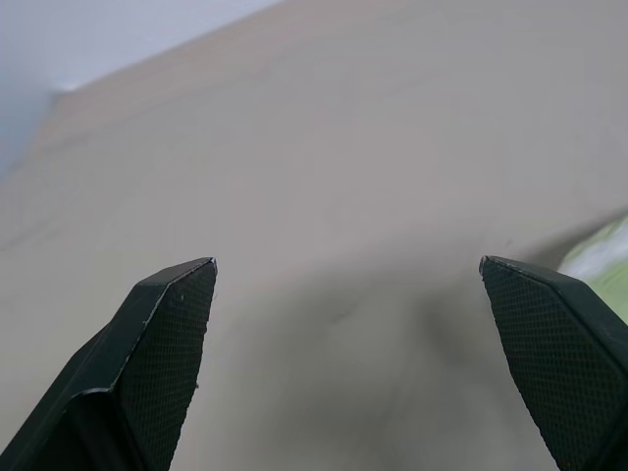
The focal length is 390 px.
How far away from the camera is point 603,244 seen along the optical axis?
0.152 meters

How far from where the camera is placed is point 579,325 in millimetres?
66

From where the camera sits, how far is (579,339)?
0.066m

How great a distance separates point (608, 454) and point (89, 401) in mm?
81

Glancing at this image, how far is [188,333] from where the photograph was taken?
83mm

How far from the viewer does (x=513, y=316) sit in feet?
0.289

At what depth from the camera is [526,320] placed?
0.083m

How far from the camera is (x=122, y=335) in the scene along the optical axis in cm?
6.3

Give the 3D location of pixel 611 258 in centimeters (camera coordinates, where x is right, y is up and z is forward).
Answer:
(11.4, -0.8, 14.7)

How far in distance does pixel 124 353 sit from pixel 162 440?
2.0 centimetres

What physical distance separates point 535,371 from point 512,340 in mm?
11

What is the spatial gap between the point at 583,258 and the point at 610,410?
11.1 cm

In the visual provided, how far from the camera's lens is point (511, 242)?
0.533ft

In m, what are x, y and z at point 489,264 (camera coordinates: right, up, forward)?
(0.046, -0.007, 0.101)

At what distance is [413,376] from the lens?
0.418ft

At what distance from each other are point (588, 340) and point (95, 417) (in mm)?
79

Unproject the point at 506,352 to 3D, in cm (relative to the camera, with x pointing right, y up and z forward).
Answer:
(4.6, -2.8, 9.2)
